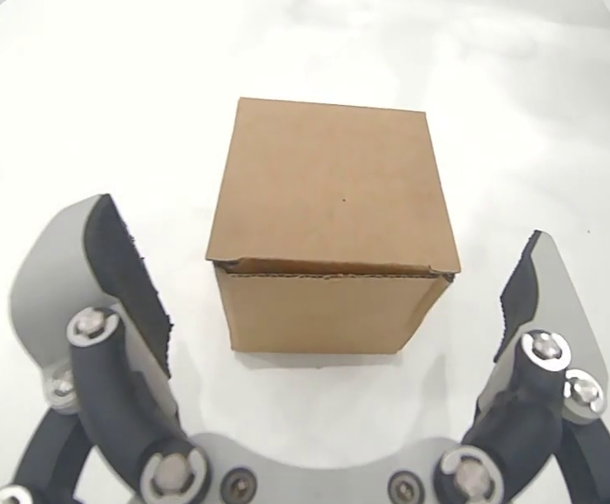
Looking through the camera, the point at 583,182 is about 0.26m away.
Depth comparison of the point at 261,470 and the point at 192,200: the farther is the point at 192,200.
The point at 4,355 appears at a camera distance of 0.19m.
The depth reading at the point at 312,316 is 0.15m.
